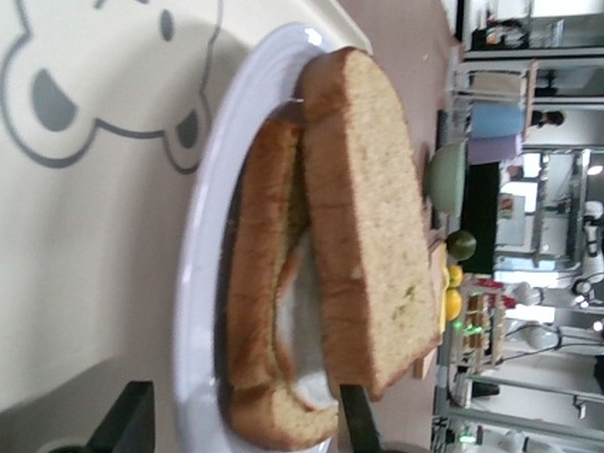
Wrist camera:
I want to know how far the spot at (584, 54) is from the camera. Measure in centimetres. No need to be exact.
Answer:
Somewhere near 130 cm.
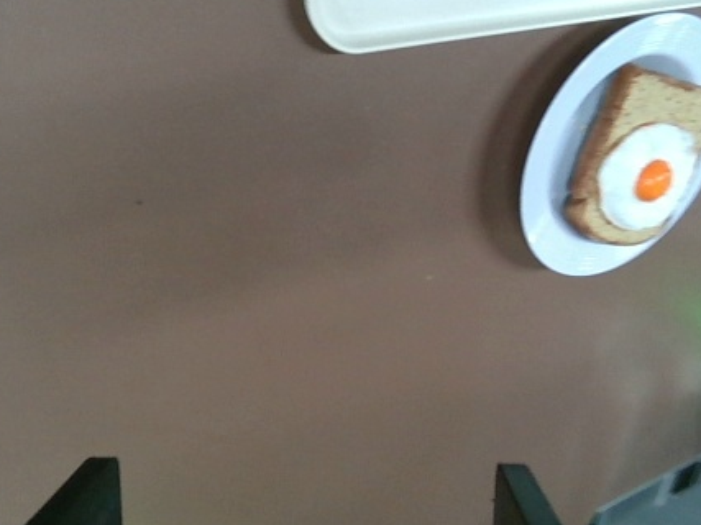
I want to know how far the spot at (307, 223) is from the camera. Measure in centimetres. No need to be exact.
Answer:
Somewhere near 44 cm.
